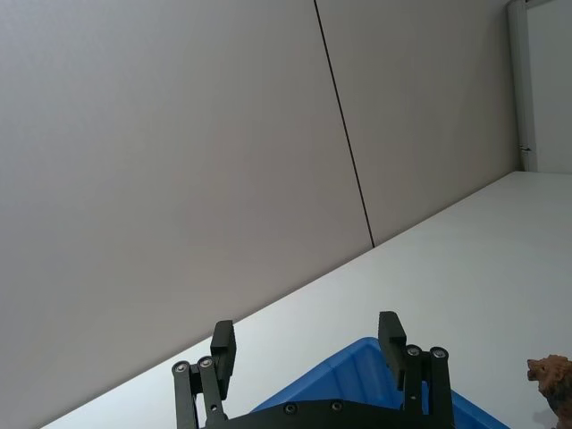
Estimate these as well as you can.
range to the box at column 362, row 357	33.1 cm.
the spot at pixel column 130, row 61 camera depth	43.8 cm.
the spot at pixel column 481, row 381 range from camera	34.4 cm.
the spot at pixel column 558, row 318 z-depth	38.9 cm.
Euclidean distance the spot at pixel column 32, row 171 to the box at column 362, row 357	42.0 cm.
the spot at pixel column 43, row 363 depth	44.3 cm.
